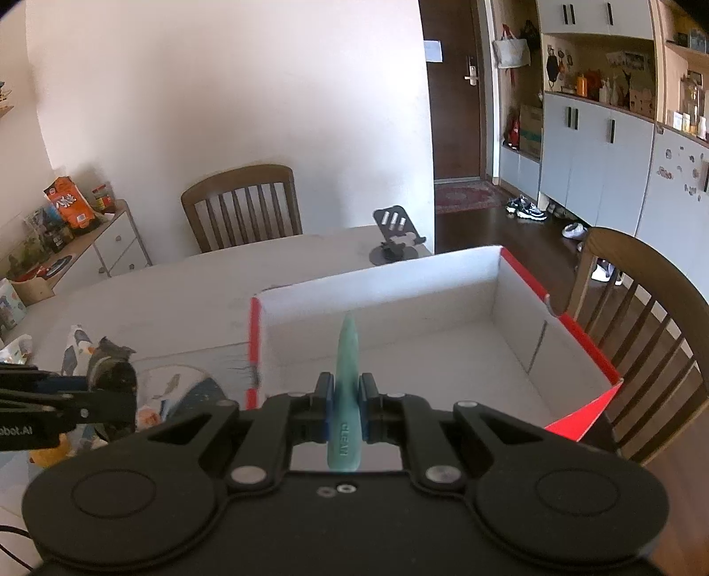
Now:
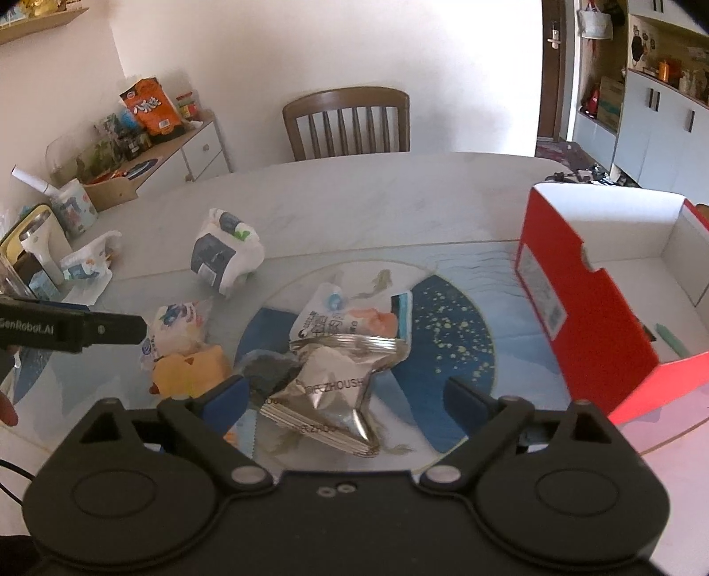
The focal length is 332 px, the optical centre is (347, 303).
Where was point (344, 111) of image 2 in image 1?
[237, 191]
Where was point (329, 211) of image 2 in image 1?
[163, 318]
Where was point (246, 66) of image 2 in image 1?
[148, 156]
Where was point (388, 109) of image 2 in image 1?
[275, 185]
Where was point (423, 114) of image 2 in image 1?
[314, 182]
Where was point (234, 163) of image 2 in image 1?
[149, 247]
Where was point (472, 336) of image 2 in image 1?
hidden
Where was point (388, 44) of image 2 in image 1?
[272, 119]
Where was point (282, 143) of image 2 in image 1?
[187, 227]
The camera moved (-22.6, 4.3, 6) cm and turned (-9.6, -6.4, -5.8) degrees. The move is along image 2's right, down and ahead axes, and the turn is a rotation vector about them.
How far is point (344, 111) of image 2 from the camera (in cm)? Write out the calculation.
Match in image 1: (237, 191)
Lens distortion: too large to triangulate
Depth by eye ~ 106.2 cm
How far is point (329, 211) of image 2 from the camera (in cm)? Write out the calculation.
Match in image 1: (163, 318)
Lens distortion: too large to triangulate
Depth by eye ~ 46.4 cm
